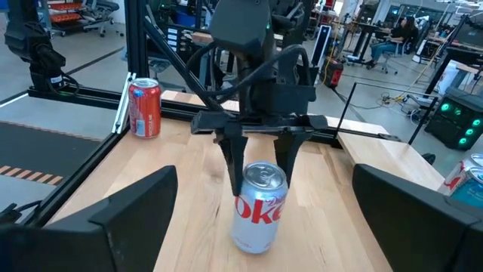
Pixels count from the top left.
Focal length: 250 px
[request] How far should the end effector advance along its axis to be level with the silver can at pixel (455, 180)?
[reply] approximately 180 millimeters
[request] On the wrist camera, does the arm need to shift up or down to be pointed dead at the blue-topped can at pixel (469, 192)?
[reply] down
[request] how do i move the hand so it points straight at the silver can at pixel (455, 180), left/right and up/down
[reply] right by 267 millimeters, down by 111 millimeters
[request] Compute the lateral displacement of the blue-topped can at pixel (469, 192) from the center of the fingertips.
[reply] right by 252 millimeters
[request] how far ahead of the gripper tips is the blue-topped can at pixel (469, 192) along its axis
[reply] approximately 146 millimeters
